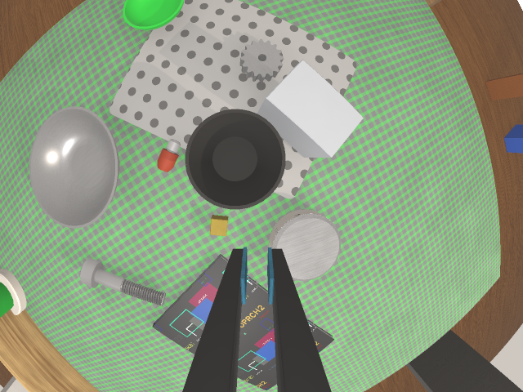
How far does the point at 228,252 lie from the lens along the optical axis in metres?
0.304

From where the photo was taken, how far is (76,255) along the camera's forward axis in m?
0.281

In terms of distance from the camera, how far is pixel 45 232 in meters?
0.269

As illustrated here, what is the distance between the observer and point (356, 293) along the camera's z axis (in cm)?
33.7

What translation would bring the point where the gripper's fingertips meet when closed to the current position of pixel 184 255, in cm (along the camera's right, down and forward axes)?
(-9.7, 5.0, 19.8)

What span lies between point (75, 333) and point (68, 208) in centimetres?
24.4

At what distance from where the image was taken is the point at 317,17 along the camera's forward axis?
0.269m

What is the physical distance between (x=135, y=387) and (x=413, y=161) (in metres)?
0.623

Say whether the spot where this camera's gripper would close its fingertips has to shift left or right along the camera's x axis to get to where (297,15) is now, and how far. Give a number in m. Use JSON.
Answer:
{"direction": "right", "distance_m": 0.050}

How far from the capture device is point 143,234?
28.8cm

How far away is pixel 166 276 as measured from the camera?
0.983 feet

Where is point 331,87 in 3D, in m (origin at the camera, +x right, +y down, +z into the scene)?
(0.061, -0.096, 0.197)

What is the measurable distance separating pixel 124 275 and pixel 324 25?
0.436 meters

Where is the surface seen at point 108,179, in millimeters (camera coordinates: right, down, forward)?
(-188, -20, 266)

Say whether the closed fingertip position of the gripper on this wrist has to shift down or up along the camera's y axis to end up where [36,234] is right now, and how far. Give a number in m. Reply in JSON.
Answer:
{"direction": "down", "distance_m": 0.034}

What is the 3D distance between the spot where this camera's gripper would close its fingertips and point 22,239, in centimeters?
42.3

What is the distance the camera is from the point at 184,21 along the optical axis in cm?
25.0

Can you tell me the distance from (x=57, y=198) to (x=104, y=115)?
4.87 inches

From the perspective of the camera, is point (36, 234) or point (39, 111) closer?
point (39, 111)

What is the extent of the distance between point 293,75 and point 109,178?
240 millimetres

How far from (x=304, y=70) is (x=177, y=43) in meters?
0.174

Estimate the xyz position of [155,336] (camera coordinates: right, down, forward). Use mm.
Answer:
(-163, 215, 312)

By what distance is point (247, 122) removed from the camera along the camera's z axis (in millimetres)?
213
